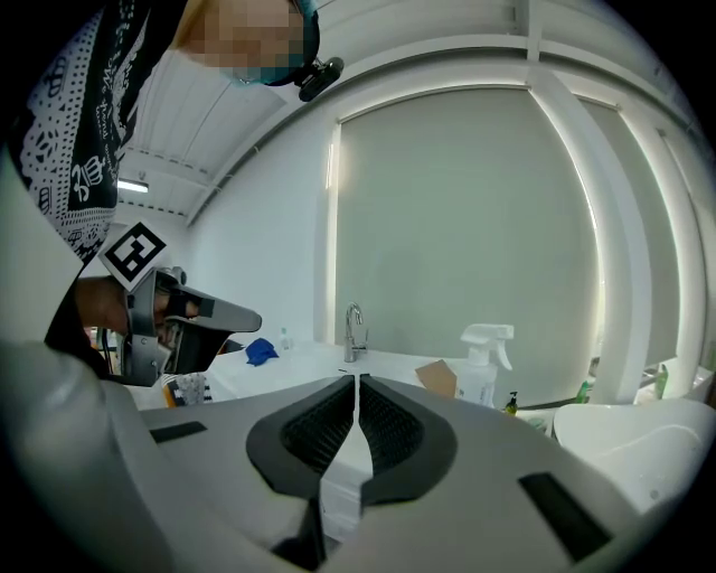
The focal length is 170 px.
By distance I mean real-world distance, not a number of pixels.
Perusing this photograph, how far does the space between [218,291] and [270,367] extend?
1585 mm

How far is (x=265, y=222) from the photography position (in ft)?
3.92

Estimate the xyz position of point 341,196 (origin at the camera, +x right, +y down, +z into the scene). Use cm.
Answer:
(-10.7, -66.0, 106.9)

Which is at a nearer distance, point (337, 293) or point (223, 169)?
point (337, 293)

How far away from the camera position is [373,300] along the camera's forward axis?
93.8 centimetres

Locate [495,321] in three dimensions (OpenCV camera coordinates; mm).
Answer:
(657, 145, 659)

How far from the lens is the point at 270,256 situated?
44.34 inches

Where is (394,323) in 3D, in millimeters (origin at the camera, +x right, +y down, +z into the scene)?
(201, 177, 879)

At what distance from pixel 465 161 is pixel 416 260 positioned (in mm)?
657

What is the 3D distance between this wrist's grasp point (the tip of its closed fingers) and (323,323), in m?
0.90

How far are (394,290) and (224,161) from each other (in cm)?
282.8

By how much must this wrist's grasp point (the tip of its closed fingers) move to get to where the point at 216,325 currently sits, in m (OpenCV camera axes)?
(-0.146, -0.016, 0.042)

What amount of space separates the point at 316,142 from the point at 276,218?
0.67 meters

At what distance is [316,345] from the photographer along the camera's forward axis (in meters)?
0.86

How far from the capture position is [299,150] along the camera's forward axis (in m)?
1.10

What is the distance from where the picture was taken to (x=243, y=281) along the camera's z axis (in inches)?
51.40

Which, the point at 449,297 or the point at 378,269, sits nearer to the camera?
the point at 449,297

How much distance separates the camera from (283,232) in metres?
1.07

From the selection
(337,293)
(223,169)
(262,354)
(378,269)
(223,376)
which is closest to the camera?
(223,376)

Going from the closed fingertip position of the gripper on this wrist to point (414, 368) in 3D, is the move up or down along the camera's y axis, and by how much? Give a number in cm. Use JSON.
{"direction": "down", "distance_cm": 24.0}

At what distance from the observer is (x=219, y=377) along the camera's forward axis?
0.45 meters

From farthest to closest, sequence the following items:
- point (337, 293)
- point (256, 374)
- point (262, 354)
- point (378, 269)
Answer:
point (337, 293)
point (378, 269)
point (262, 354)
point (256, 374)

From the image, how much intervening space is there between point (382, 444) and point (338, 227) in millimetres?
1126

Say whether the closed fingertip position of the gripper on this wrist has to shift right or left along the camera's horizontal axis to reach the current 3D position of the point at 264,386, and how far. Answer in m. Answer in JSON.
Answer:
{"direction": "left", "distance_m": 0.306}

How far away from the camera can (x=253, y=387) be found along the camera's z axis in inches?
17.92

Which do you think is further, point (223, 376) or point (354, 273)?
point (354, 273)

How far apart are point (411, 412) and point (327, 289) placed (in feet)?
3.19
